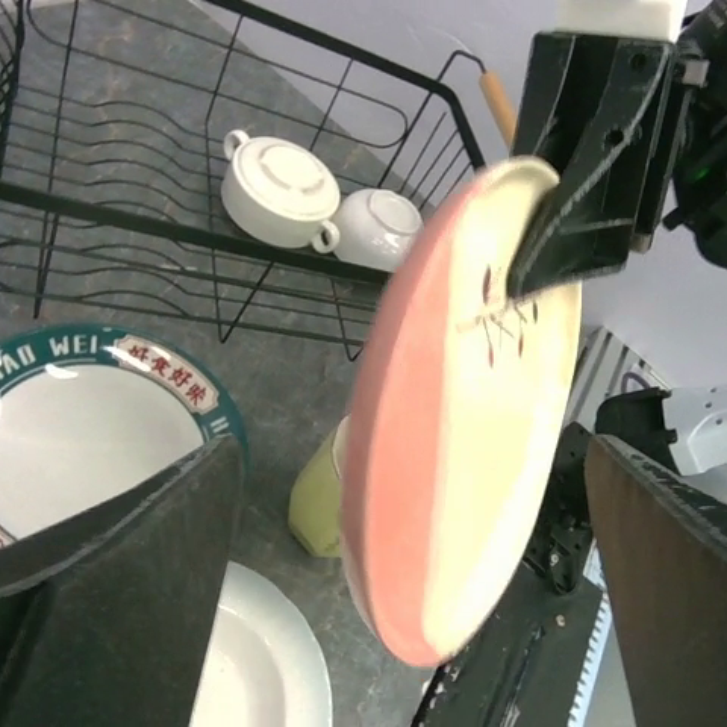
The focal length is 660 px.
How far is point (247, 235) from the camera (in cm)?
64.8
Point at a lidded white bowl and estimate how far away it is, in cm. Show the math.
Pixel: (277, 185)
Edge pixels: (222, 184), (341, 199)
Size in pixels = sqrt((341 - 222)**2 + (199 - 184)**2) = 120 px
Physical size ~ 11.1 cm
Depth = focal length * physical size / size in pixels = 660 * 11.1 / 120 = 61.0 cm
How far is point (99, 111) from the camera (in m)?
0.64
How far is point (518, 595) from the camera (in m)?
0.57
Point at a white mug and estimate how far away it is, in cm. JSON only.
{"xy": [383, 224], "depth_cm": 65.0}
